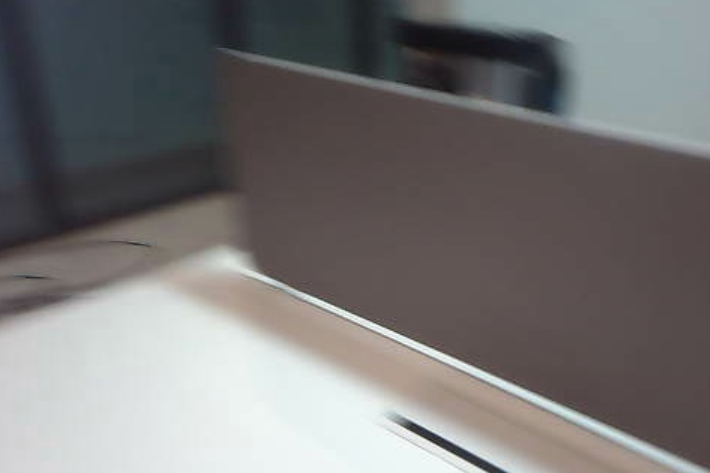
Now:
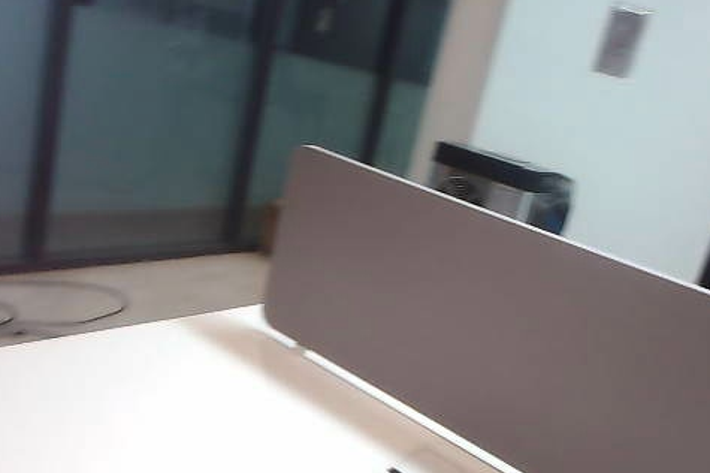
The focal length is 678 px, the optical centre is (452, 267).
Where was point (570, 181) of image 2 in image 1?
[558, 41]
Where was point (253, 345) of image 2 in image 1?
[237, 292]
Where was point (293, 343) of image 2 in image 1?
[280, 284]
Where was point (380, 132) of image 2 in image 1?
[371, 26]
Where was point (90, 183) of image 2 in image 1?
[84, 138]
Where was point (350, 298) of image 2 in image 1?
[324, 226]
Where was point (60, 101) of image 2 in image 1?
[30, 57]
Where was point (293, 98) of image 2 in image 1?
[273, 6]
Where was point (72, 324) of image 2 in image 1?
[96, 285]
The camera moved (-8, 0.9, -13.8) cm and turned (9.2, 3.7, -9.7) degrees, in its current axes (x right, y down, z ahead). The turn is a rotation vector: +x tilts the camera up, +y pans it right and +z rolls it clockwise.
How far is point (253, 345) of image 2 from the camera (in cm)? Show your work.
Same point in image 1: (237, 292)
Lens distortion: small
Without the rotation = (237, 292) rotated by (-9.2, -3.7, 9.7) degrees = (174, 362)
Parallax in x = 174 - 253 = -79 px
Pixels from centre = 174 - 452 = -278 px
Depth = (focal length * move right - pixels from centre * move ahead) / parallax = (678 * (-8) - (-278) * (-13.8)) / (-79) = (-5424 - 3836.4) / (-79) = -9260.4 / (-79) = 117.2 cm
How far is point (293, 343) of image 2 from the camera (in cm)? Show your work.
Same point in image 1: (280, 284)
Lens distortion: small
Without the rotation = (280, 284) rotated by (-9.2, -3.7, 9.7) degrees = (220, 361)
Parallax in x = 220 - 293 = -73 px
Pixels from centre = 220 - 452 = -232 px
Depth = (focal length * move right - pixels from centre * move ahead) / parallax = (678 * (-8) - (-232) * (-13.8)) / (-73) = (-5424 - 3201.6) / (-73) = -8625.6 / (-73) = 118.2 cm
